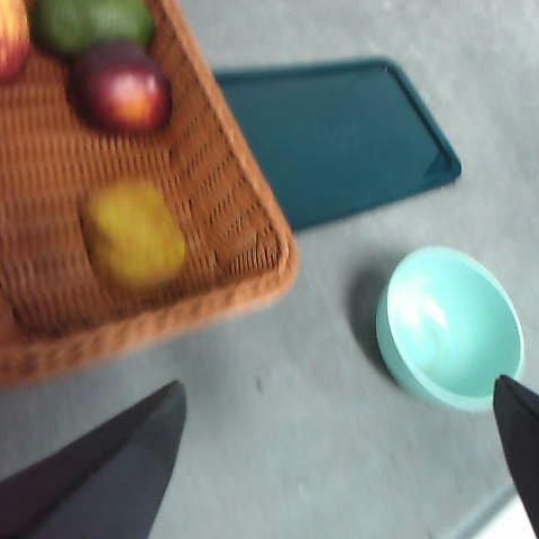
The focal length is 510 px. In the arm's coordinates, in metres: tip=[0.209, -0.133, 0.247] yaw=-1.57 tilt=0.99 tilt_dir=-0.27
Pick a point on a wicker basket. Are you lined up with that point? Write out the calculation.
Wicker basket: at (261, 202)
Going straight down, the gripper lands at: (200, 518)
Error right in the image ≈ 0.001 m
Error up in the image ≈ 0.183 m
Image right, in the arm's axes = (cos(yaw), sin(yaw)) = (cos(-1.57), sin(-1.57)) = (0.001, -1.000)
Image up, in the arm's axes = (-sin(yaw), cos(yaw)) = (1.000, 0.001)
Move = error right × image right + error up × image up = 0.001 × (0.001, -1.000) + 0.183 × (1.000, 0.001) = (0.183, -0.001) m
Target = tip + move = (0.209, -0.133) + (0.183, -0.001) = (0.392, -0.134) m
Length of the move = √(0.183² + (-0.001)²) = 0.183 m
Lined up (within 0.02 m)? 0.183 ≥ 0.02, so no
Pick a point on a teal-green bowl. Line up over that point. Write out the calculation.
Teal-green bowl: at (450, 325)
Going straight down, the gripper lands at: (200, 518)
Error right in the image ≈ 0.190 m
Error up in the image ≈ 0.160 m
Image right, in the arm's axes = (cos(yaw), sin(yaw)) = (cos(-1.57), sin(-1.57)) = (0.001, -1.000)
Image up, in the arm's axes = (-sin(yaw), cos(yaw)) = (1.000, 0.001)
Move = error right × image right + error up × image up = 0.190 × (0.001, -1.000) + 0.160 × (1.000, 0.001) = (0.160, -0.190) m
Target = tip + move = (0.209, -0.133) + (0.160, -0.190) = (0.369, -0.323) m
Length of the move = √(0.160² + (-0.190)²) = 0.248 m
Lined up already (within 0.02 m)? 0.248 ≥ 0.02, so no
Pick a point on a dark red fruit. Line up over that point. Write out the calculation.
Dark red fruit: at (121, 91)
Going straight down, the gripper lands at: (200, 518)
Error right in the image ≈ -0.099 m
Error up in the image ≈ 0.241 m
Image right, in the arm's axes = (cos(yaw), sin(yaw)) = (cos(-1.57), sin(-1.57)) = (0.001, -1.000)
Image up, in the arm's axes = (-sin(yaw), cos(yaw)) = (1.000, 0.001)
Move = error right × image right + error up × image up = -0.099 × (0.001, -1.000) + 0.241 × (1.000, 0.001) = (0.241, 0.099) m
Target = tip + move = (0.209, -0.133) + (0.241, 0.099) = (0.450, -0.034) m
Length of the move = √(0.241² + 0.099²) = 0.261 m
Lined up already (within 0.02 m)? 0.261 ≥ 0.02, so no
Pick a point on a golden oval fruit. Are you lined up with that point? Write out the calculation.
Golden oval fruit: at (134, 235)
Going straight down, the gripper lands at: (200, 518)
Error right in the image ≈ -0.070 m
Error up in the image ≈ 0.140 m
Image right, in the arm's axes = (cos(yaw), sin(yaw)) = (cos(-1.57), sin(-1.57)) = (0.001, -1.000)
Image up, in the arm's axes = (-sin(yaw), cos(yaw)) = (1.000, 0.001)
Move = error right × image right + error up × image up = -0.070 × (0.001, -1.000) + 0.140 × (1.000, 0.001) = (0.140, 0.070) m
Target = tip + move = (0.209, -0.133) + (0.140, 0.070) = (0.349, -0.063) m
Length of the move = √(0.140² + 0.070²) = 0.157 m
Lined up (within 0.02 m)? 0.157 ≥ 0.02, so no
